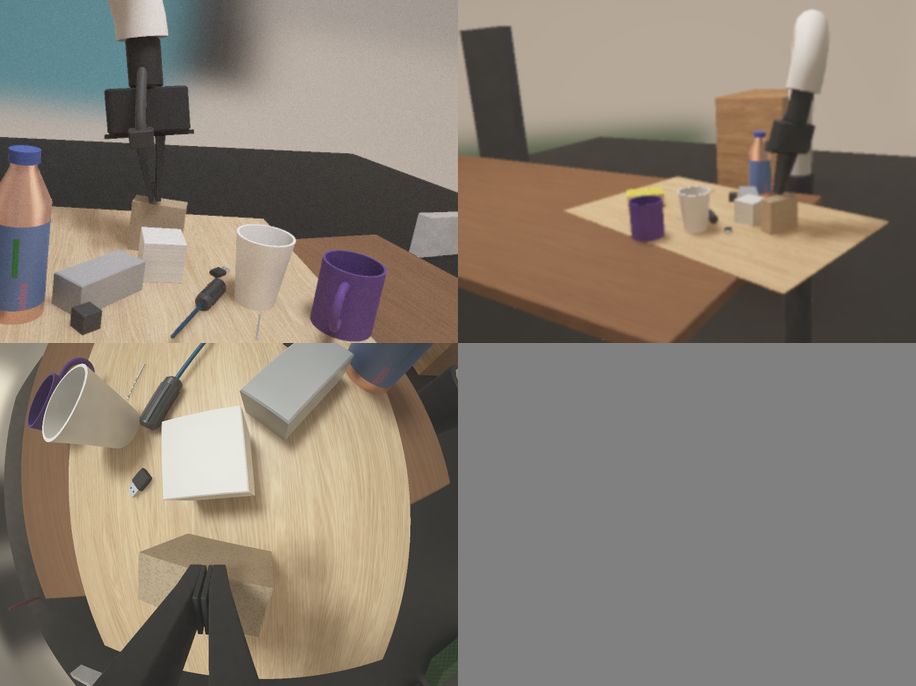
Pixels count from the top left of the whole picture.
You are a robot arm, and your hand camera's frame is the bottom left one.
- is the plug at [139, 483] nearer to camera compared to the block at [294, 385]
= No.
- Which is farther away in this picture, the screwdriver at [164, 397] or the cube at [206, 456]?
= screwdriver
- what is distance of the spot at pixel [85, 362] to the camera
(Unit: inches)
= 5.5
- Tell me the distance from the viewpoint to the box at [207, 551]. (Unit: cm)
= 12.8
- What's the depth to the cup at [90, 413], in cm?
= 10.6
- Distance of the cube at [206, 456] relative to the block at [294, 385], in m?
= 0.082
